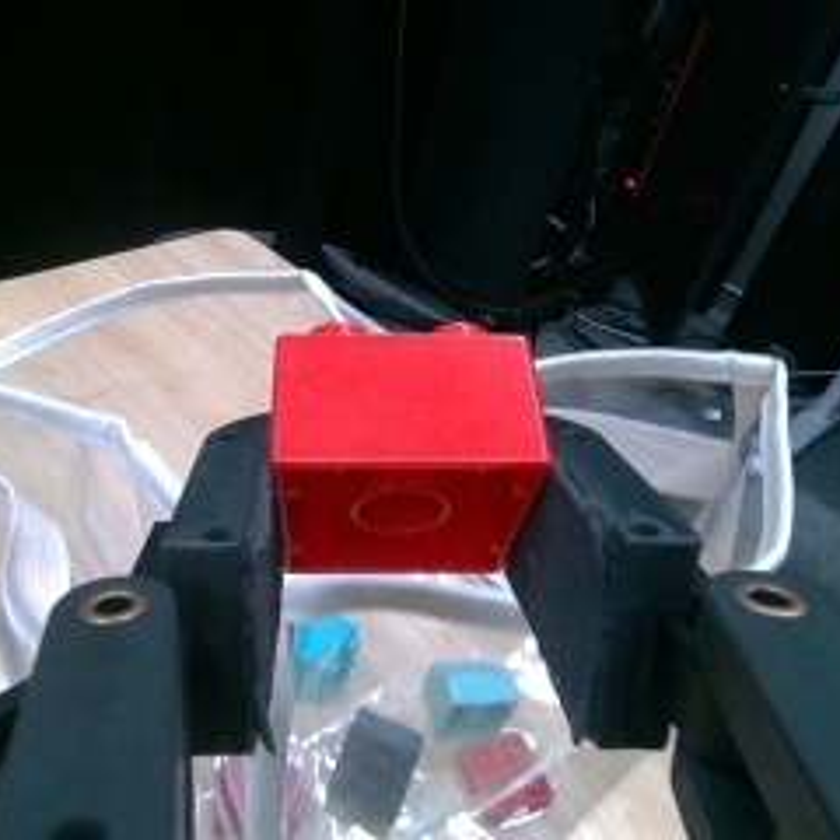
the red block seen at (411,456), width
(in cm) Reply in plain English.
A gripper closing on the red block seen at (411,456) needs an opening of about 3.3 centimeters.
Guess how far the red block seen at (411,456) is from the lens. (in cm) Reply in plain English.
The camera sees the red block seen at (411,456) at a depth of 9.1 centimeters.
